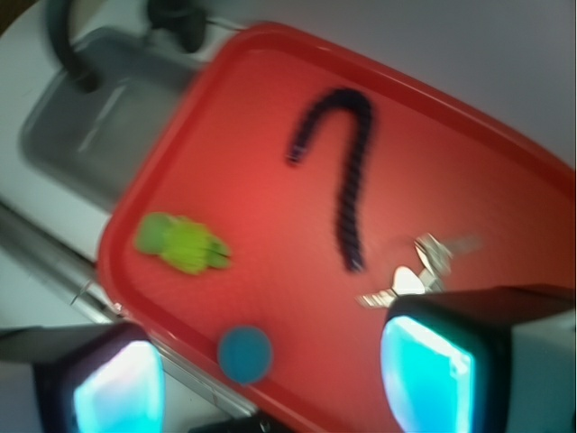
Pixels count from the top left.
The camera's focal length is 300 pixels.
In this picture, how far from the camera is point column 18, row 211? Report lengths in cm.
28.1
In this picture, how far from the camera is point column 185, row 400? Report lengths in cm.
24.5
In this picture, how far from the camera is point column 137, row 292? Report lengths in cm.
25.6
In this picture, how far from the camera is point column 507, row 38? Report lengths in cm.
26.8
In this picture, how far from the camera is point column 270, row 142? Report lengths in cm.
27.2
